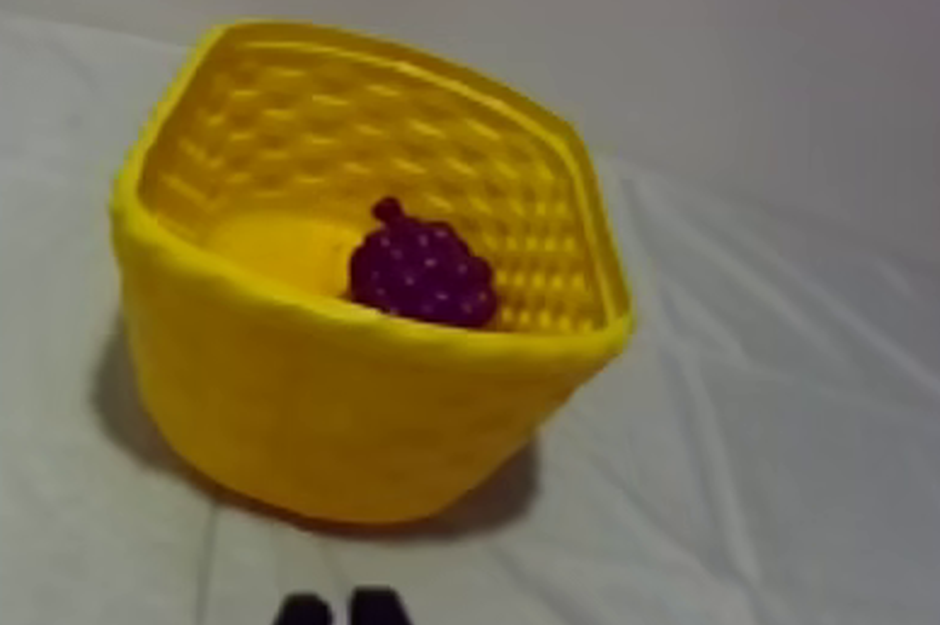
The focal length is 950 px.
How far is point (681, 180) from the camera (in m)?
0.668
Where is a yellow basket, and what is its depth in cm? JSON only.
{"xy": [347, 410], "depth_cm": 29.4}
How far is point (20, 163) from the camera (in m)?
0.457
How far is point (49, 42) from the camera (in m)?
0.557
